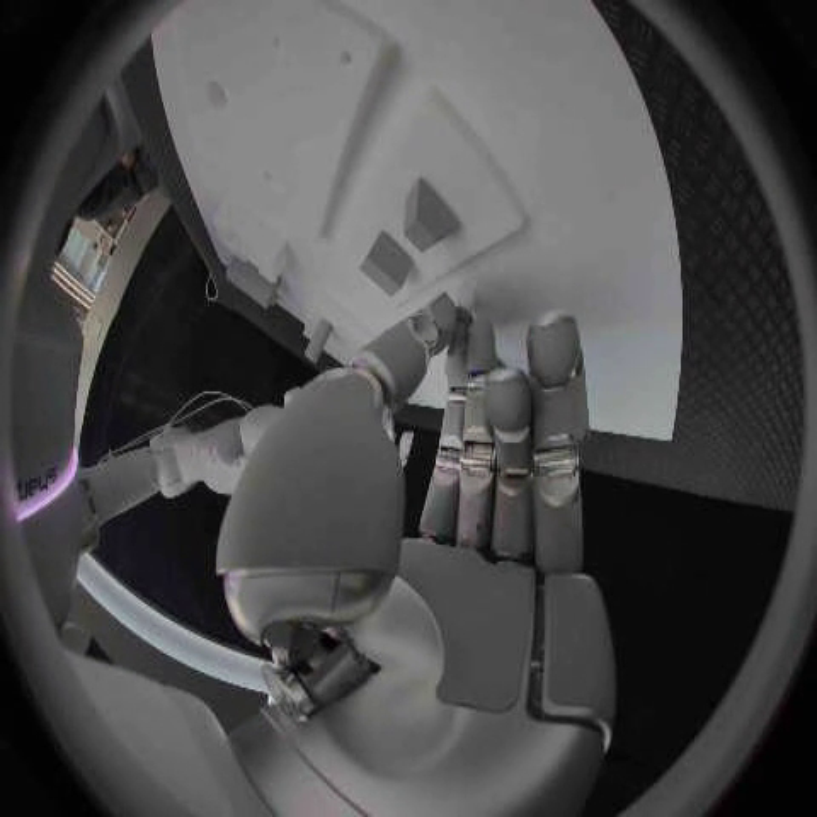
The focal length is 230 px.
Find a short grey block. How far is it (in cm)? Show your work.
Position in the image: (387, 262)
Opposite edges: (371, 247), (405, 281)
Apparent size = √((405 − 371)² + (281 − 247)²) = 48 px
True size ≈ 2.1 cm
Depth = focal length × true size / apparent size = 230 × 2.1 / 48 = 10.1 cm
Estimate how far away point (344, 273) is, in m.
0.150
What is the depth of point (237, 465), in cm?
28.1
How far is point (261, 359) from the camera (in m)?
0.715
